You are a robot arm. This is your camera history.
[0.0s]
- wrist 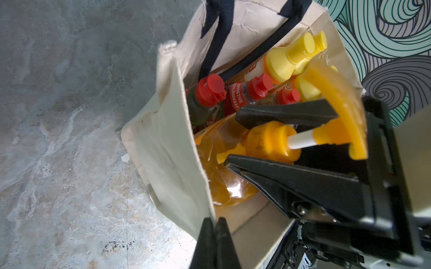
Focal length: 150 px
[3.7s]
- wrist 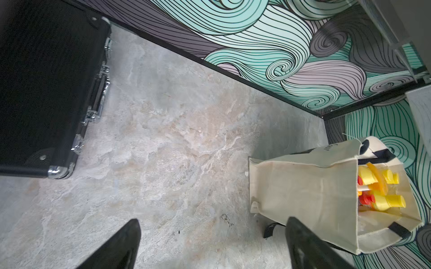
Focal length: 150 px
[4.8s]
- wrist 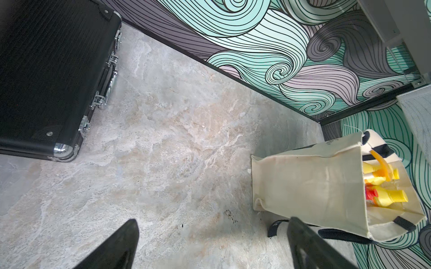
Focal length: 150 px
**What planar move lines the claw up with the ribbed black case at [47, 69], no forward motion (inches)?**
Left 9.9 in, then up 2.8 in.

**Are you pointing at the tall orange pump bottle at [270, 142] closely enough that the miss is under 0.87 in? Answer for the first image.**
Nope.

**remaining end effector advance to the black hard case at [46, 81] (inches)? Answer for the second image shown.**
7.3 in.

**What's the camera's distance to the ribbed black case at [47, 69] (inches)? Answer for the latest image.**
9.0 in.

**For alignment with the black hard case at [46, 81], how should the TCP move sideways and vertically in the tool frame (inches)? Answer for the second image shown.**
Left 10.2 in, then up 2.2 in.

